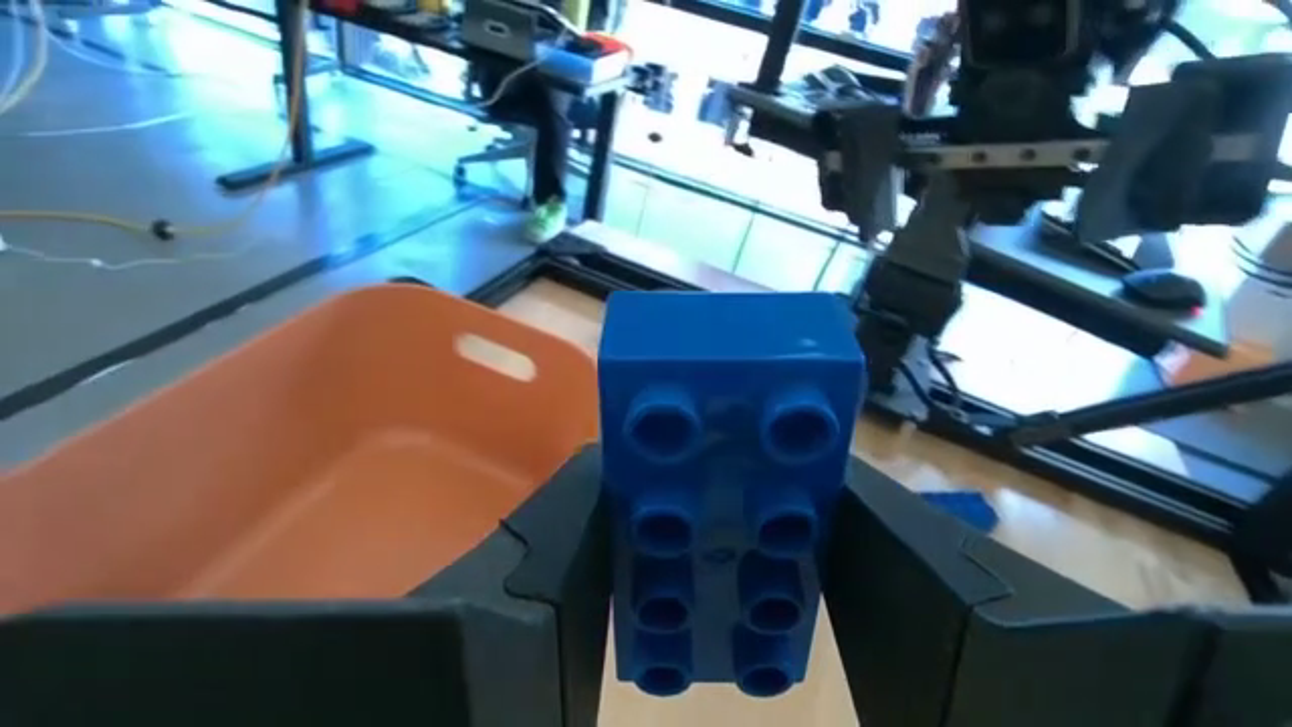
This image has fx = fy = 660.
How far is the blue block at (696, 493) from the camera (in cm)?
8.9
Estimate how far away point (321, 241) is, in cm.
243.9
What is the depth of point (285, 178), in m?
2.77
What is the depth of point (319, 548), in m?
0.40
